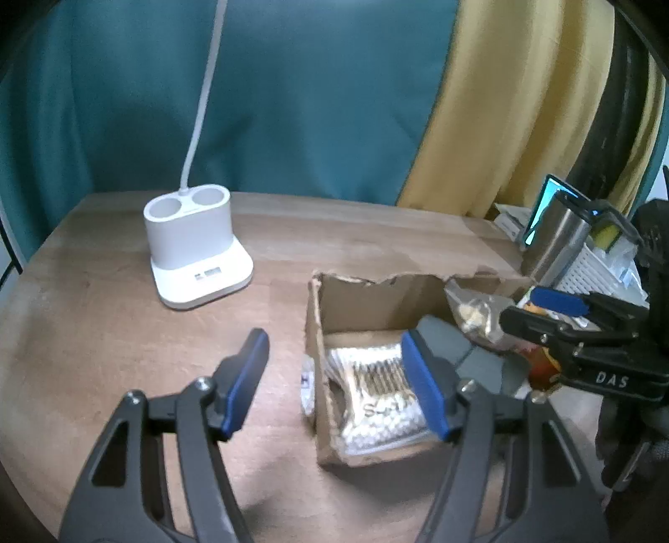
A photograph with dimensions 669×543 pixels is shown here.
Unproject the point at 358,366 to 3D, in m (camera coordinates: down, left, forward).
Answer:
(0.062, -0.017, 0.160)

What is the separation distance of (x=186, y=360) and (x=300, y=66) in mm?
354

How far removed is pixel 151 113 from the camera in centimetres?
25.3

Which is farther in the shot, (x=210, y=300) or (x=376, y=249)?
(x=376, y=249)

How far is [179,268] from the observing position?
0.225 metres

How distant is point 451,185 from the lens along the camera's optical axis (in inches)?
16.55

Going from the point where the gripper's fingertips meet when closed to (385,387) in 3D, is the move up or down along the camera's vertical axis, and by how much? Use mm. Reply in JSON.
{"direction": "down", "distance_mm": 38}

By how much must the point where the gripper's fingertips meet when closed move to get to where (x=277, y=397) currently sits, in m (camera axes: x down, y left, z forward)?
(0.058, 0.041, 0.042)

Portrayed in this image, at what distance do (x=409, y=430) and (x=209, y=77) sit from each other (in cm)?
29.6

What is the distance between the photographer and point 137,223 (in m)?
0.284

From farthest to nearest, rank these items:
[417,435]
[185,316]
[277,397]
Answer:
[185,316] → [277,397] → [417,435]

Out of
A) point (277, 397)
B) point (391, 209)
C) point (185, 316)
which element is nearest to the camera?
point (277, 397)

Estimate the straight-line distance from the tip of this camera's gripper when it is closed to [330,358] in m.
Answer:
0.045

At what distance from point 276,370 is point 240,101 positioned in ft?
1.084

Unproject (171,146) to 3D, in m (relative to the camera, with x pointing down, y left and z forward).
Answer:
(-0.190, 0.245, 0.302)

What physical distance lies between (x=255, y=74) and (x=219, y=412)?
359mm

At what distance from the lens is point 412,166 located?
1.294 feet

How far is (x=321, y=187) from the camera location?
405 mm

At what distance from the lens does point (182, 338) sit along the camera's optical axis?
189 millimetres

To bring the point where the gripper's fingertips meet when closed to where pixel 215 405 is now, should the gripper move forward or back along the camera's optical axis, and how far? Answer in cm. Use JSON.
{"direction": "back", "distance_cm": 6.3}

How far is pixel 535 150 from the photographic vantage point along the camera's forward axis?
0.399 meters

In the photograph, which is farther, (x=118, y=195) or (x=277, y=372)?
(x=118, y=195)

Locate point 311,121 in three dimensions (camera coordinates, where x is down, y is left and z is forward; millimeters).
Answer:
(-211, 30, 318)

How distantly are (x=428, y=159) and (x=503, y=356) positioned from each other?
331mm

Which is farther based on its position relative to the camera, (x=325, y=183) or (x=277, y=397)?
(x=325, y=183)

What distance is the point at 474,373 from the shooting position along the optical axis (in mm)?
160

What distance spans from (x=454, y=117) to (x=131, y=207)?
0.527 m
